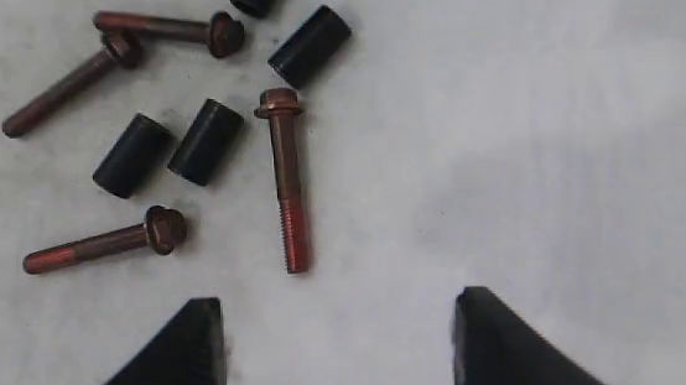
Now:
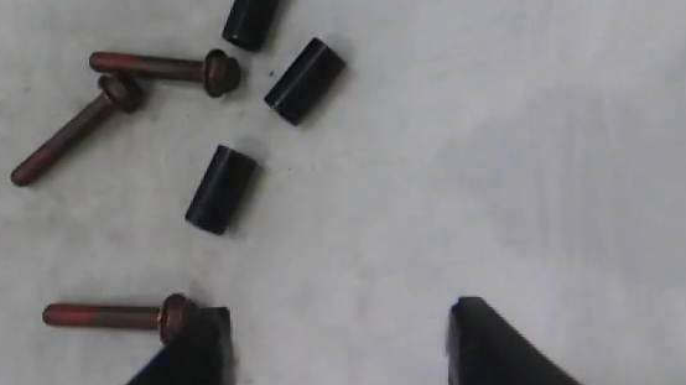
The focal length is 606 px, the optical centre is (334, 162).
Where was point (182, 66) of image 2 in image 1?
[187, 27]
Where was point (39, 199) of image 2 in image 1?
[29, 150]
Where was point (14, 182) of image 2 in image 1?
[5, 133]
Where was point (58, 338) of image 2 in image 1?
[36, 291]
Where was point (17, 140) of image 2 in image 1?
[13, 92]
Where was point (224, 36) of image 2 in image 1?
[232, 1]
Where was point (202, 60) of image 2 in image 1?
[208, 21]
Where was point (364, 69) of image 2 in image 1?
[369, 40]
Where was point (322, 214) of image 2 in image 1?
[317, 176]
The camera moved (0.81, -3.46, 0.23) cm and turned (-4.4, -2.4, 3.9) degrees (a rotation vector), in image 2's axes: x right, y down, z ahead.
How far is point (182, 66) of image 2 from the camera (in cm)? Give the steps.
Match in image 1: (187, 27)
Lens distortion: small
Without the rotation = (187, 27) rotated by (4.4, 2.4, -3.9) degrees = (201, -12)
Shift in y = -12 - 66 = -78 px
Pixels from centre = -12 - 162 = -174 px
Depth = (focal length * move down - pixels from centre * move ahead) / shift = (606 * (-3.46) - (-174) * 0.23) / (-78) = (-2096.76 - (-40.02)) / (-78) = -2056.74 / (-78) = 26.4 cm
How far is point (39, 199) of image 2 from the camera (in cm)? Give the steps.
Match in image 1: (29, 150)
Lens distortion: small
Without the rotation = (29, 150) rotated by (4.4, 2.4, -3.9) degrees = (58, 124)
Shift in y = 124 - 199 = -75 px
Pixels from centre = 124 - 162 = -38 px
Depth = (focal length * move down - pixels from centre * move ahead) / shift = (606 * (-3.46) - (-38) * 0.23) / (-75) = (-2096.76 - (-8.74)) / (-75) = -2088.02 / (-75) = 27.8 cm
